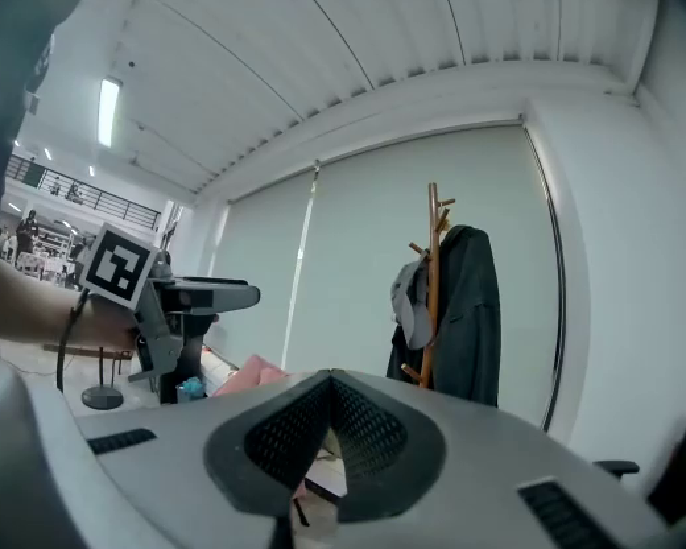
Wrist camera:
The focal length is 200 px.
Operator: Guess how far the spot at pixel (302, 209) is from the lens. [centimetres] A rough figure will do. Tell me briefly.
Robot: 177 cm or so.
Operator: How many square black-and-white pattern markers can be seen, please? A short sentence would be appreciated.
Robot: There is one square black-and-white pattern marker.
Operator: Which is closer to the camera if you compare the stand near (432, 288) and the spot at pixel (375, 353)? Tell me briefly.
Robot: The stand near (432, 288), I think.
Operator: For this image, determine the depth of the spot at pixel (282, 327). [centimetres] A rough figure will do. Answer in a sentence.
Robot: Its depth is about 154 cm.
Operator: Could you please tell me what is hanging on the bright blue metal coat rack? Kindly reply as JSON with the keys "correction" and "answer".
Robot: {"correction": "The coat rack is not bright blue metal; it is brown and looks wooden.", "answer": "A grey cap and dark clothing are hanging on it."}
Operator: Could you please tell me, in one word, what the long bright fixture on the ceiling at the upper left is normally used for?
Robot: Lighting
